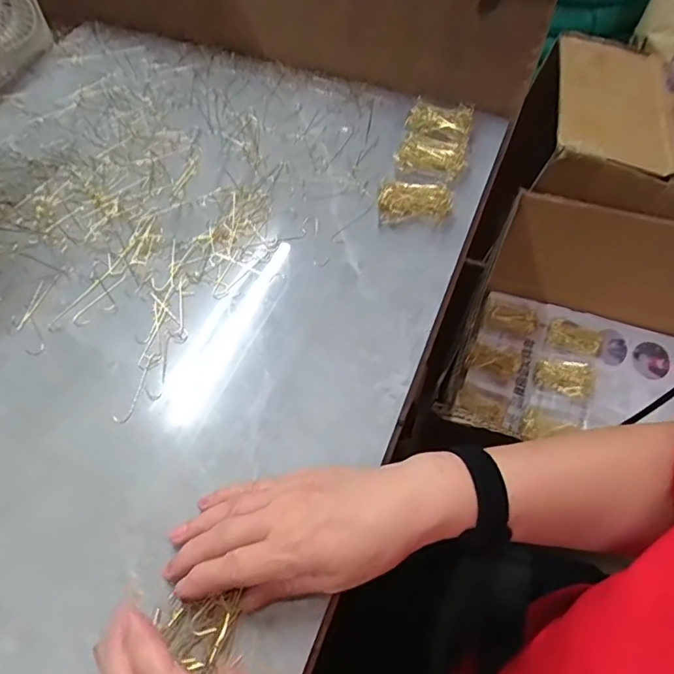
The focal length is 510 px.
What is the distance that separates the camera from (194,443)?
38.3cm

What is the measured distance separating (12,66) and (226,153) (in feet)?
1.117

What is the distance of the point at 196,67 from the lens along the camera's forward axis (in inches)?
26.47

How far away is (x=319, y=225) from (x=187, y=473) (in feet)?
0.878

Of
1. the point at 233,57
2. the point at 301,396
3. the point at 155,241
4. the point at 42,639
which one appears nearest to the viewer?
the point at 42,639

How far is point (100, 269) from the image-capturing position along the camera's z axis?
476mm

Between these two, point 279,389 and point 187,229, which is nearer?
point 279,389

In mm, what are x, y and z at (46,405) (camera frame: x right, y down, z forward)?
(-226, 53, 398)

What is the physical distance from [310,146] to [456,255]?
0.220 m

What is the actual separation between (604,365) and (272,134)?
0.534 m

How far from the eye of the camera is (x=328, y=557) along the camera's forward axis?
0.298m

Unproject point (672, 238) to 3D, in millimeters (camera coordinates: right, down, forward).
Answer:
(398, -117, 610)

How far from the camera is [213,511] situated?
0.338 metres

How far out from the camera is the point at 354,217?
51.0cm

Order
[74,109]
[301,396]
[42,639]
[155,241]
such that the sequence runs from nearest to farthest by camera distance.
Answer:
[42,639], [301,396], [155,241], [74,109]

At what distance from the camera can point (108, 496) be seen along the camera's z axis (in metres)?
0.358

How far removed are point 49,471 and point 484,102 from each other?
0.640 meters

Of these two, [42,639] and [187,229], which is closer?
[42,639]

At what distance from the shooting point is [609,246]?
25.78 inches

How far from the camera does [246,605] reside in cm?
31.3

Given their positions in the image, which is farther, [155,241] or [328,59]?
[328,59]

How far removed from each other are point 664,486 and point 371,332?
23.3 centimetres

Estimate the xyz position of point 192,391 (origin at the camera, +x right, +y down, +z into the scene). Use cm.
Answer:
(-11.4, 4.3, 40.5)
